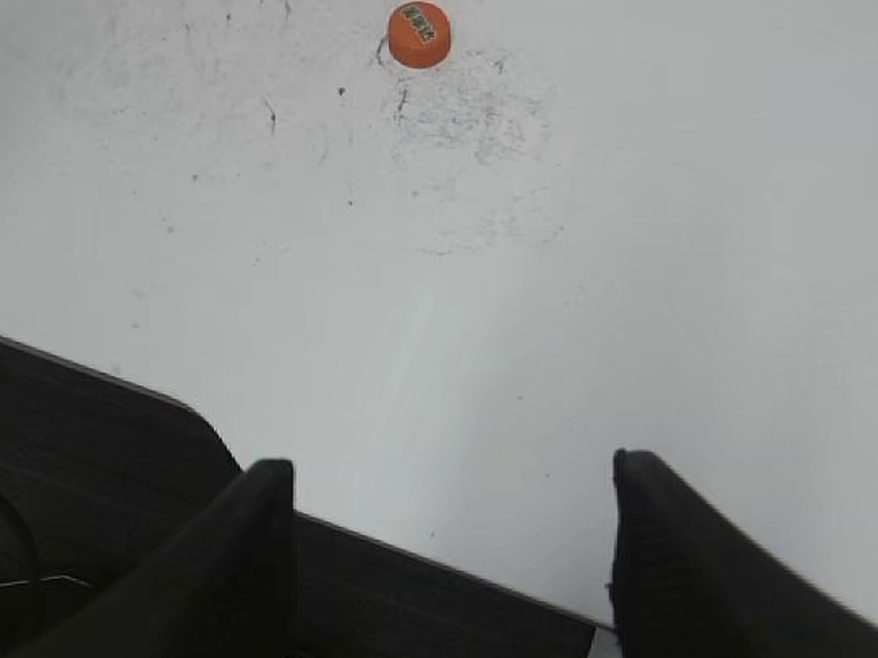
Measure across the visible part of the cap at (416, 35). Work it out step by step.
Actual size ~ 2.9 cm
Edges: (387, 35), (451, 35)
Apparent size = 451 - 387 = 64 px
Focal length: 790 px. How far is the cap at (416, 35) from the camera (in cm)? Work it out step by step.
Distance = focal length * actual size / apparent size = 790 * 2.9 / 64 = 35.8 cm
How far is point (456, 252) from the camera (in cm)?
34.2
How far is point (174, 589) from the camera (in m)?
0.08
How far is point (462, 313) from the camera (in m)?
0.33
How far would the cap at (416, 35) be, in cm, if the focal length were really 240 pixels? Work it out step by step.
Distance = focal length * actual size / apparent size = 240 * 2.9 / 64 = 10.9 cm
